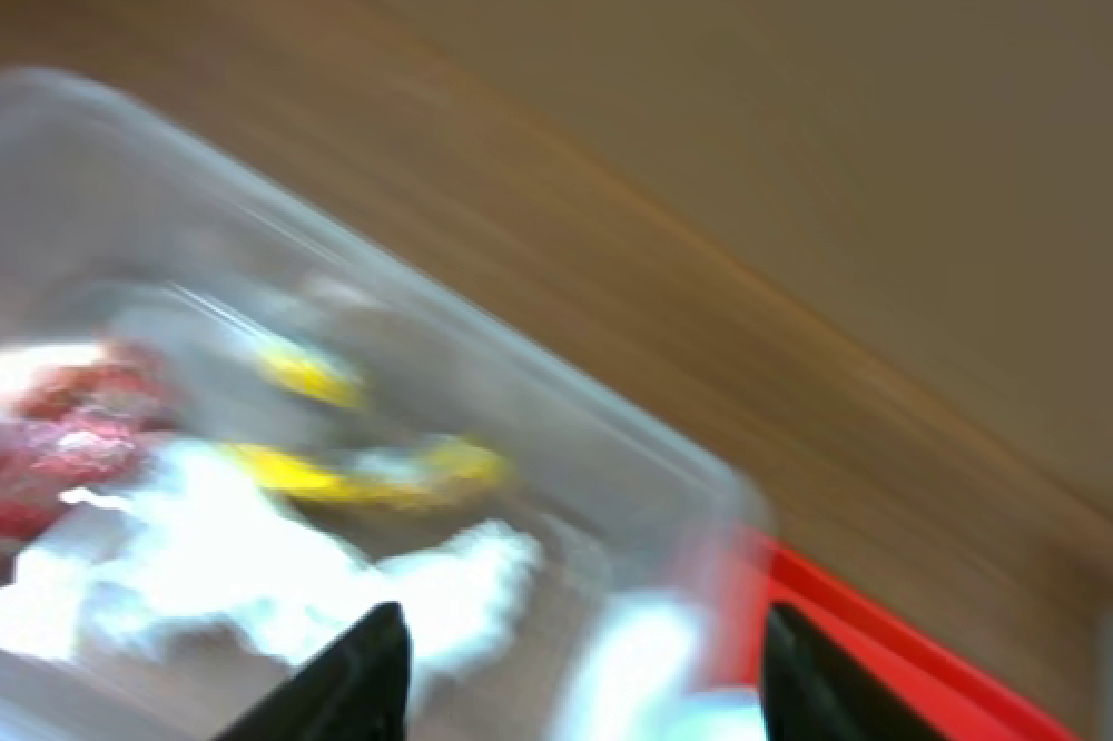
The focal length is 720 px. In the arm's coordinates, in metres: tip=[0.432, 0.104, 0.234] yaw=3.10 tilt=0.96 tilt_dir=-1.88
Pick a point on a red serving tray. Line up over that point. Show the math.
Red serving tray: at (978, 713)
Spot straight below the gripper: (378, 701)
Error right in the picture: about 0.333 m
Error up in the picture: about 0.001 m
Picture right, in the arm's axes = (cos(yaw), sin(yaw)) = (cos(3.10), sin(3.10)) = (-0.999, 0.042)
Picture up, in the arm's axes = (-sin(yaw), cos(yaw)) = (-0.042, -0.999)
Move = error right * picture right + error up * picture up = 0.333 * (-0.999, 0.042) + 0.001 * (-0.042, -0.999) = (-0.333, 0.013) m
New position = tip + move = (0.432, 0.104) + (-0.333, 0.013) = (0.099, 0.117) m
Distance to move = sqrt((-0.333)^2 + 0.013^2) = 0.333 m
Lined up already (within 0.02 m)? 0.333 >= 0.02, so no
